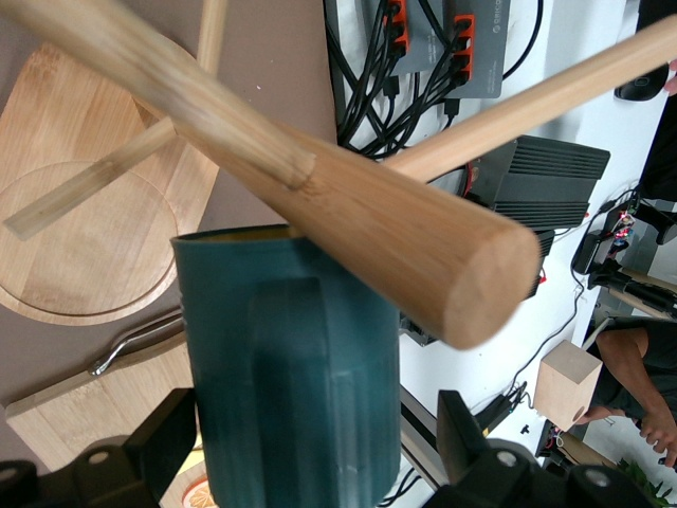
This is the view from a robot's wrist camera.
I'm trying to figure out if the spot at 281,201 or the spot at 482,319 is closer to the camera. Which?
the spot at 482,319
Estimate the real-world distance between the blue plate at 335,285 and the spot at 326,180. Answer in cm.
no blue plate in view
